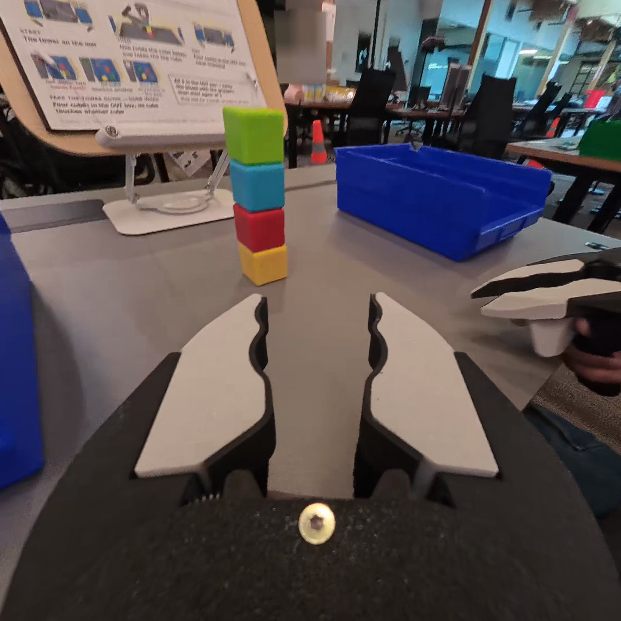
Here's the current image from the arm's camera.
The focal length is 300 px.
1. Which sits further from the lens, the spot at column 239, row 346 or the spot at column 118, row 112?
The spot at column 118, row 112.
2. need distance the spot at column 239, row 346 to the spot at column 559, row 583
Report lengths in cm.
~8.5 cm.
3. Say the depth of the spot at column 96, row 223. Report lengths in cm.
~48.2 cm.
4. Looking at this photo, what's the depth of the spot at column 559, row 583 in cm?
~4.3 cm.
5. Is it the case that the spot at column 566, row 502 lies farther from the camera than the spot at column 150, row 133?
No.
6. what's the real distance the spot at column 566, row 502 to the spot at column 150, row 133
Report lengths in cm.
~47.0 cm.
